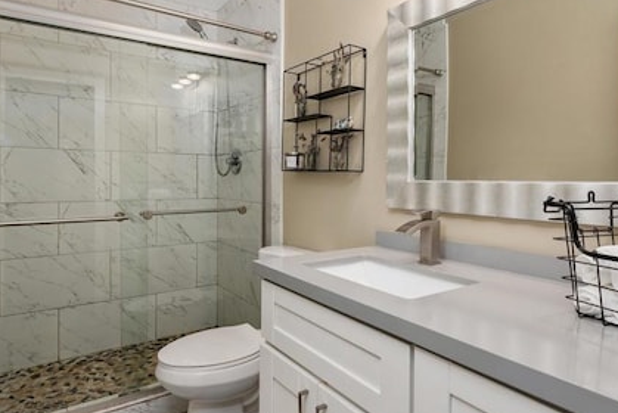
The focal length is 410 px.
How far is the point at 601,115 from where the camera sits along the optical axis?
41.8 inches

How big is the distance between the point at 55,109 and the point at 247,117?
1.05 meters

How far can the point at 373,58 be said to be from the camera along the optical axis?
5.52 ft

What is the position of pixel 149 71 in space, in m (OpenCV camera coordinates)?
(-0.91, -0.78, 2.29)

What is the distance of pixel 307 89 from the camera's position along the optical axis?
6.78ft

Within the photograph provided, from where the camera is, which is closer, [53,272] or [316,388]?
[316,388]

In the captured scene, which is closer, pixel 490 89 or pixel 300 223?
pixel 490 89

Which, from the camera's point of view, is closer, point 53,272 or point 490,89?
point 490,89

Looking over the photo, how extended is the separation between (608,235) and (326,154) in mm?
1151

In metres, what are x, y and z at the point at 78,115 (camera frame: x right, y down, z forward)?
(-1.28, -0.51, 2.22)

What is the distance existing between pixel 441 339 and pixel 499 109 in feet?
2.78

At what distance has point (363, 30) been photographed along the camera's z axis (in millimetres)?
1726

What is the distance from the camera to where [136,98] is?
2323 mm

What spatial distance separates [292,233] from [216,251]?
2.13 ft

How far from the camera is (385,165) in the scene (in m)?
1.66

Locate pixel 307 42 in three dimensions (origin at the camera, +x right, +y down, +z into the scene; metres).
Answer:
(-0.01, -0.84, 2.07)

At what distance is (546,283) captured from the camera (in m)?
1.09

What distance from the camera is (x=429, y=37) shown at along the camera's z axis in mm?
1455

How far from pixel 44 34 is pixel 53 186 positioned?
787 millimetres

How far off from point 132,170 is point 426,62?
170 centimetres

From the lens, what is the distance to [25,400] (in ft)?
6.44

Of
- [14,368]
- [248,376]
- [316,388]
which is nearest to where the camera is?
[316,388]

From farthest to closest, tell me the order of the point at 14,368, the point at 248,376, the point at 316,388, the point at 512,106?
1. the point at 14,368
2. the point at 248,376
3. the point at 512,106
4. the point at 316,388
